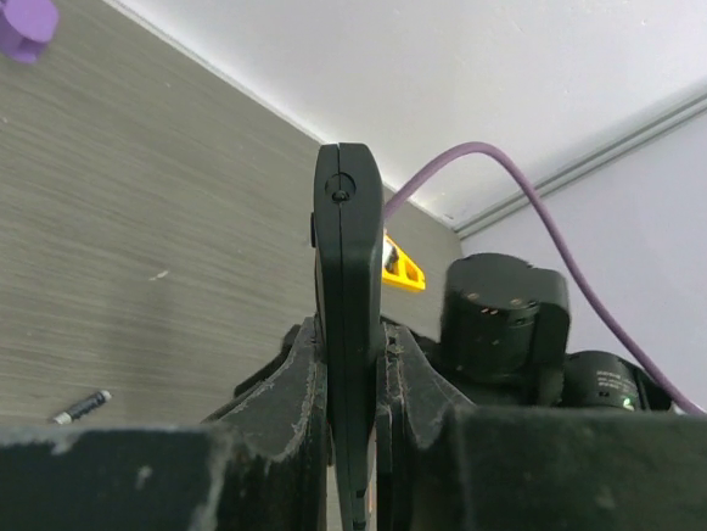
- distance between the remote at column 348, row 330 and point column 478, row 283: 184 millimetres
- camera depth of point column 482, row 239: 1119 millimetres
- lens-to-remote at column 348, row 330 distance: 107 millimetres
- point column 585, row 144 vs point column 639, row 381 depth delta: 656 millimetres
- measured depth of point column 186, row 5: 654 millimetres
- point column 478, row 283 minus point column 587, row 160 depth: -712 millimetres
